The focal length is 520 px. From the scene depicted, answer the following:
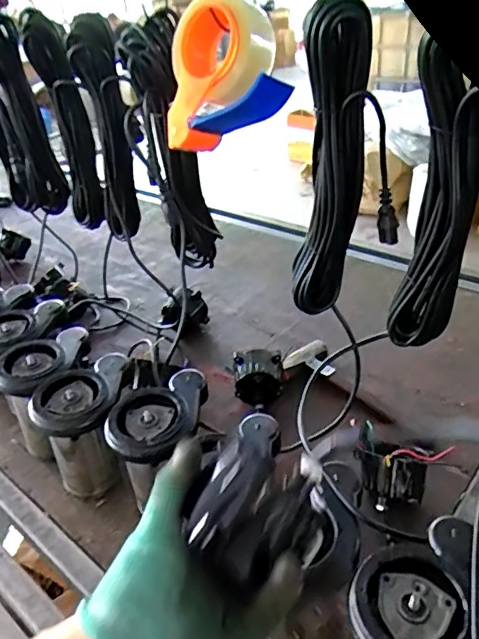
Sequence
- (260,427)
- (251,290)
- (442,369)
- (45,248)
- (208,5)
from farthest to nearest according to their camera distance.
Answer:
(45,248), (251,290), (442,369), (260,427), (208,5)

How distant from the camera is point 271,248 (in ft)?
5.27

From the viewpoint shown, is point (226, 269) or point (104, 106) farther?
point (226, 269)

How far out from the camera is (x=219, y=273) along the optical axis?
138.1cm

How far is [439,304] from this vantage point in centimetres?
56.5

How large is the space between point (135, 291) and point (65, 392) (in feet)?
2.06

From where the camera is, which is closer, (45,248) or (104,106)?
(104,106)

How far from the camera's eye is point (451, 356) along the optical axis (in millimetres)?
1049

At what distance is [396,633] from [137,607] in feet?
0.96

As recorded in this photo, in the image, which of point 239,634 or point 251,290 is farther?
point 251,290

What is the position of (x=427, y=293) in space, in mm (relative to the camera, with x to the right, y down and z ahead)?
(205, -29, 569)

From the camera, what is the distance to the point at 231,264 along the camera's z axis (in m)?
1.42

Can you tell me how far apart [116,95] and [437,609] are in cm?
76.7

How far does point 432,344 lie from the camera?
3.511 feet

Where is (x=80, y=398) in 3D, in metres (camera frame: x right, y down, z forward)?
(-0.236, 0.117, 0.775)

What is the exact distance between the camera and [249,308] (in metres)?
1.23

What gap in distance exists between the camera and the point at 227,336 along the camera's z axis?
1154mm

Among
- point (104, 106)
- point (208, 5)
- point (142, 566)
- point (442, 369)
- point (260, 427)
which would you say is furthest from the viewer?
point (442, 369)

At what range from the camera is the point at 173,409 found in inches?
28.19

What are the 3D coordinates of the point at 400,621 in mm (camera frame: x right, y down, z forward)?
(147, 275, 481)

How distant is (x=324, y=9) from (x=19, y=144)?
2.218ft

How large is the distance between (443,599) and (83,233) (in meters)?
1.46

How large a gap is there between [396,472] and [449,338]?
1.510 feet
